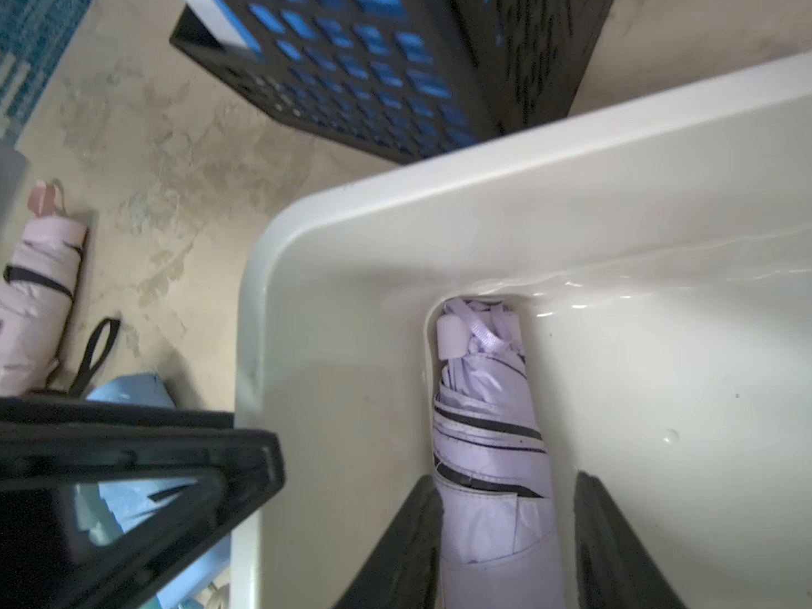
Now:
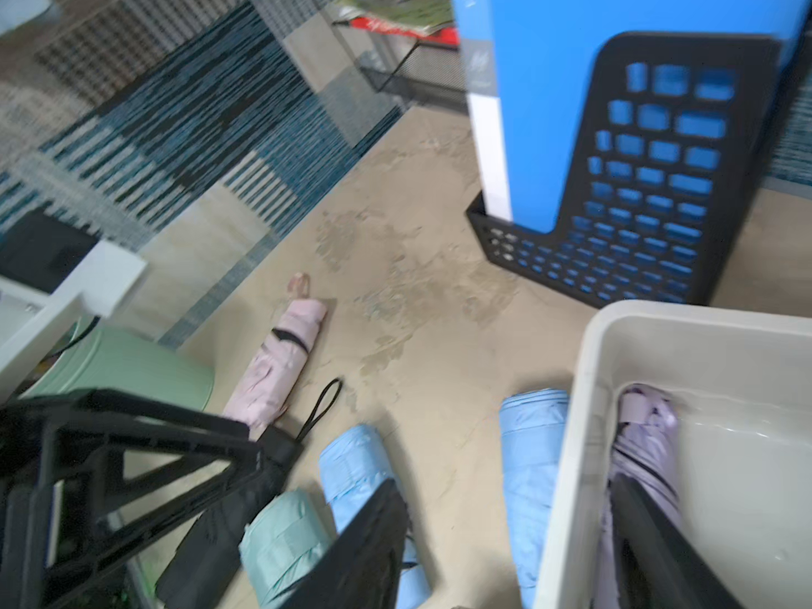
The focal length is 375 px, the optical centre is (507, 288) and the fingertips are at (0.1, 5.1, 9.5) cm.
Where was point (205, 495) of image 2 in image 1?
out of view
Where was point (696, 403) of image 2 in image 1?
[535, 291]
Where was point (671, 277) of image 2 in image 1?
[441, 108]
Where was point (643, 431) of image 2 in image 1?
[465, 366]
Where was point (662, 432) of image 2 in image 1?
[491, 358]
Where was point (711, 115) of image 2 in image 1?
out of view
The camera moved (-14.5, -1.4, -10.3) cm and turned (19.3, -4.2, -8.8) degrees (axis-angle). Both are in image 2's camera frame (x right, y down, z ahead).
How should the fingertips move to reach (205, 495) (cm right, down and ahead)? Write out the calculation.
Same point in image 1: out of view, so can't triangulate
Estimated depth ≈ 17.5 cm
Right of the camera ≈ -14.2 cm
Down from the camera ≈ 9.1 cm
From the fingertips = (right, down, depth) - fingertips = (-14.2, 9.1, 17.5) - (0.1, 5.1, 9.5) = (-14.3, 4.0, 8.0) cm
Would the fingertips close on that exact spot? no
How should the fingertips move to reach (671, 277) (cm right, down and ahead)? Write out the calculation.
Same point in image 1: (441, 108)
Lens distortion: small
Corrected for the turn = (441, 108) rotated by (-19.3, 4.2, 8.8) degrees = (490, 242)
Parallax in x = 490 - 671 = -181 px
Pixels from centre = 490 - 507 = -17 px
Depth = (focal length · move right - pixels from centre · move ahead) / parallax = (375 · (-14.5) - (-17) · (-10.3)) / (-181) = (-5437.5 - 175.1) / (-181) = -5612.6 / (-181) = 31.0 cm
Right of the camera = (x - centre x) · depth / focal length = (671 - 507) · 31.0 / 375 = 13.6 cm
Down from the camera = (y - centre y) · depth / focal length = (277 - 288) · 31.0 / 375 = -0.9 cm
From the fingertips = (right, down, depth) - fingertips = (13.6, -0.9, 31.0) - (0.1, 5.1, 9.5) = (13.5, -6.0, 21.5) cm
Would the fingertips close on that exact spot? no
